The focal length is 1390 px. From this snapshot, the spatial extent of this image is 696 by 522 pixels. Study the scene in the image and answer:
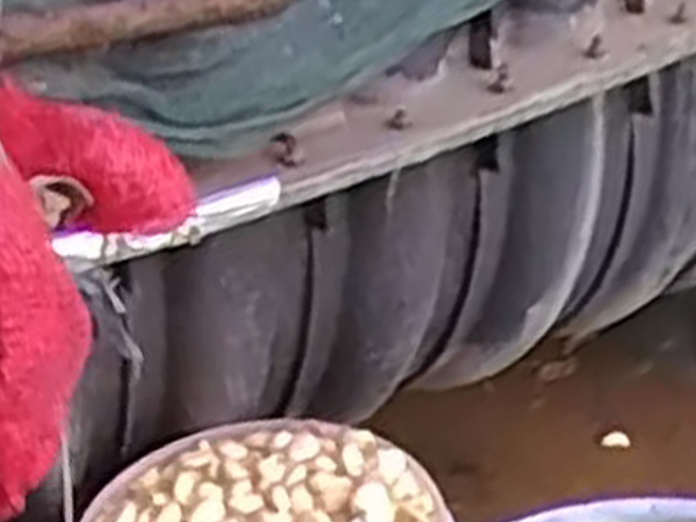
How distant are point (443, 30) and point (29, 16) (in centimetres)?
27.8

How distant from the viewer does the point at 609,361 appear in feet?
4.920

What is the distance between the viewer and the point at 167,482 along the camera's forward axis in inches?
38.55

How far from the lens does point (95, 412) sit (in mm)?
962

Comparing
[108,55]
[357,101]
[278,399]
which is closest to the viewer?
[108,55]

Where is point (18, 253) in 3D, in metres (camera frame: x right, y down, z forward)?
(-0.163, -0.003, 0.682)

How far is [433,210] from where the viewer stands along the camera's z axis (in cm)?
100.1

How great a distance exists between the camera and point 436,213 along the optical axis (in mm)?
1006

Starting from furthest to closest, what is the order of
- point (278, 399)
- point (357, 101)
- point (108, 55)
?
point (278, 399)
point (357, 101)
point (108, 55)

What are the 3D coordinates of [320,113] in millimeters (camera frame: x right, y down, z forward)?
(-17, -91, 871)

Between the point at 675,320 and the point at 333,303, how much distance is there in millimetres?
625

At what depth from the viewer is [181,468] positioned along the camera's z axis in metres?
0.991

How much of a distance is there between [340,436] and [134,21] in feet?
1.140

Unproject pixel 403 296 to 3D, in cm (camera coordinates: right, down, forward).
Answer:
(4.1, 2.7, 105.0)

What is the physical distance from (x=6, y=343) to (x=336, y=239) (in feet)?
1.041

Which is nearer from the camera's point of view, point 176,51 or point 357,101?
point 176,51

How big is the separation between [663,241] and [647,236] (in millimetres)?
25

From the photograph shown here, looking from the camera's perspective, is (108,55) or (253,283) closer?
(108,55)

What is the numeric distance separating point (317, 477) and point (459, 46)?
309 mm

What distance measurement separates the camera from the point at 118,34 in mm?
782

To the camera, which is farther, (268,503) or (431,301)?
(431,301)

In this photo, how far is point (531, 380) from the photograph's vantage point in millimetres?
1488

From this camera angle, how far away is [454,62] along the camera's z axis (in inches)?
37.22
